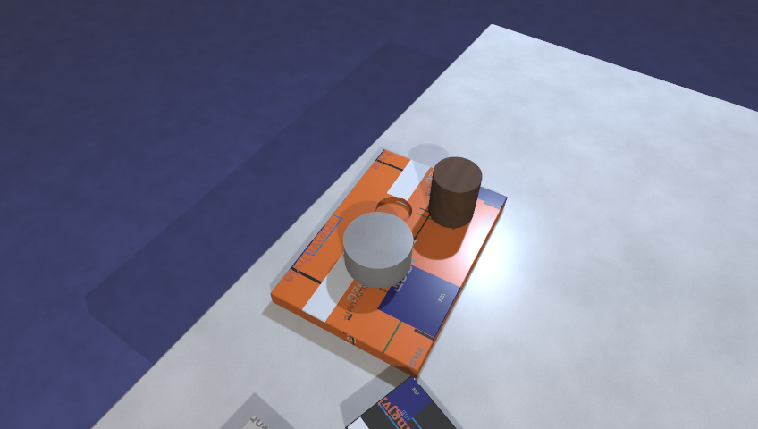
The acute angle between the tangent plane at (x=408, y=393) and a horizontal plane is 0 degrees.
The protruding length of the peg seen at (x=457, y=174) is 0.038 m.
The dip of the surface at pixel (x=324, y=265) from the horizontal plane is 0 degrees.
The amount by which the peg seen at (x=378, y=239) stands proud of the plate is 0.023 m.
